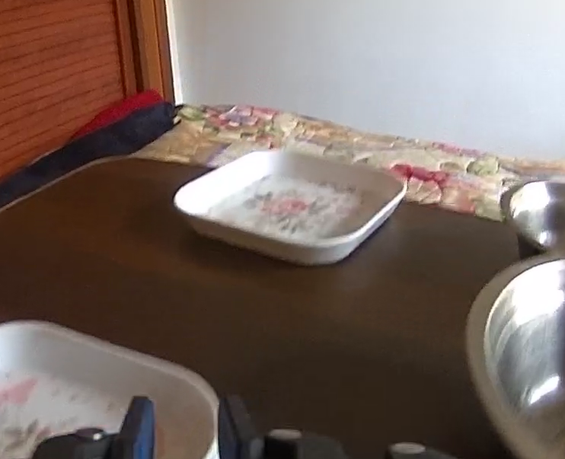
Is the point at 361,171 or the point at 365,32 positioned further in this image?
the point at 365,32

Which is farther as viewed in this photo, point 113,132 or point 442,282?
point 113,132

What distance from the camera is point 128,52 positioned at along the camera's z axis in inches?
52.25

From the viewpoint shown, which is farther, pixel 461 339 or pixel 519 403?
pixel 461 339

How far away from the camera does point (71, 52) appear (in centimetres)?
115.7

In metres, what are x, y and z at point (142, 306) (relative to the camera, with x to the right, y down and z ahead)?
(-0.083, 0.046, 0.327)

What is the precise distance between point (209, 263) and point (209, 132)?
1.023 m

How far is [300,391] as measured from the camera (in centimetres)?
26.2

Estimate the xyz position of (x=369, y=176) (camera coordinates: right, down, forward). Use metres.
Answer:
(0.073, -0.044, 0.466)

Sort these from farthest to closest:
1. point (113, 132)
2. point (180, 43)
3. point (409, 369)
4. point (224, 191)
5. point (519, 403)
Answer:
1. point (180, 43)
2. point (113, 132)
3. point (224, 191)
4. point (409, 369)
5. point (519, 403)

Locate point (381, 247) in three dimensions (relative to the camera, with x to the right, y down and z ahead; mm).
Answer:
(69, 12, 390)

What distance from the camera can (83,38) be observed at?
1189 millimetres

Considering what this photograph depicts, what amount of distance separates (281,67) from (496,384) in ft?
7.179

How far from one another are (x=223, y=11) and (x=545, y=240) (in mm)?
2115

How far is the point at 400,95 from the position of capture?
2106mm

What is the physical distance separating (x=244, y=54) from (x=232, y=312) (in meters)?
2.117

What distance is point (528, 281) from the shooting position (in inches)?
9.50

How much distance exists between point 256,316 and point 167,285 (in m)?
0.066

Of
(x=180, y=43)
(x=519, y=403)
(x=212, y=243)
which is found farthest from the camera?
(x=180, y=43)

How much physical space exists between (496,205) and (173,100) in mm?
1695

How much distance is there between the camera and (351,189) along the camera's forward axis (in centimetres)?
46.9

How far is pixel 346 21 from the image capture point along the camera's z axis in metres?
2.067

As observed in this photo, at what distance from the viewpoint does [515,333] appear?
235mm
